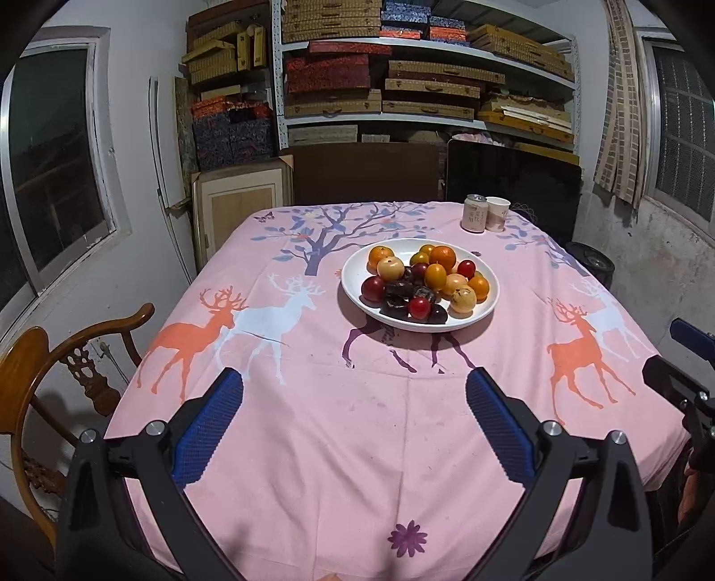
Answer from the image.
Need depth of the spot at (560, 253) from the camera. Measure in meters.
0.54 metres

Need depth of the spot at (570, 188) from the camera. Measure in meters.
1.27 metres

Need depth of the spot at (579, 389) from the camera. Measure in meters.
0.25 metres

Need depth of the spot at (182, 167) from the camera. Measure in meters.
1.32 metres

